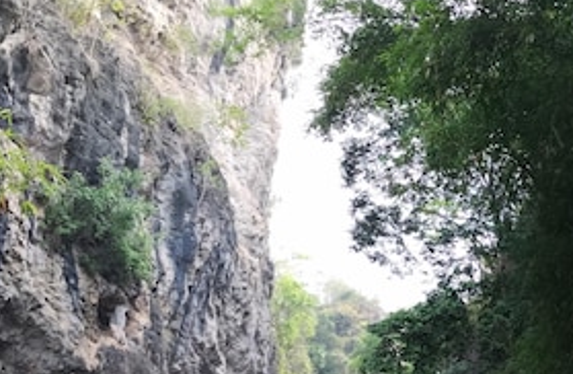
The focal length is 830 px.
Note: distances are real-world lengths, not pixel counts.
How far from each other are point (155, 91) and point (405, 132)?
10285mm

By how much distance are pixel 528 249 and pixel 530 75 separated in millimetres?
1494

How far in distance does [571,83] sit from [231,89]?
25.3 metres

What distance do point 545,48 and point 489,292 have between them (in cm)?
918

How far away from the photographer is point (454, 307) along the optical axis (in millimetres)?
17181

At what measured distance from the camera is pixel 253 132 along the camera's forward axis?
3269 cm

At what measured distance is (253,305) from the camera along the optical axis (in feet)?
90.6

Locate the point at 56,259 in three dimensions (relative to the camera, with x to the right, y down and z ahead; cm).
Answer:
(-467, 147, 1639)

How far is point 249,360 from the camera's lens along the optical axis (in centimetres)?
2674

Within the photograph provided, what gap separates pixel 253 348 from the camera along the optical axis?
1069 inches

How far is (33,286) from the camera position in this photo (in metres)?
15.3

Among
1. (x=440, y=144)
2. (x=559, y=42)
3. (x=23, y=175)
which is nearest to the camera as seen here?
(x=23, y=175)

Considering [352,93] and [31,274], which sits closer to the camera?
[352,93]

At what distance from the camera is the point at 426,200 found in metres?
15.7

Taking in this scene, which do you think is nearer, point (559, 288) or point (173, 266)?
point (559, 288)

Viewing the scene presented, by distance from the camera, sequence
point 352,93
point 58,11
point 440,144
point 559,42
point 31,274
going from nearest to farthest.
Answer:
point 559,42 → point 440,144 → point 352,93 → point 31,274 → point 58,11

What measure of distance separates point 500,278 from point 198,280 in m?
11.6

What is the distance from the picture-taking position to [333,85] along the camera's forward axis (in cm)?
1115

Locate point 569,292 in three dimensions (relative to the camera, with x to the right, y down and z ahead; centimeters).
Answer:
(210, 81, 660)

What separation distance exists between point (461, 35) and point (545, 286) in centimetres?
203

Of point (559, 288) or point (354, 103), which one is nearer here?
point (559, 288)

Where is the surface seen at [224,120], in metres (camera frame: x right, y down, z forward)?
(-1.95, -2.06, 26.00)

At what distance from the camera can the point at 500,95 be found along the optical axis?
21.7 ft
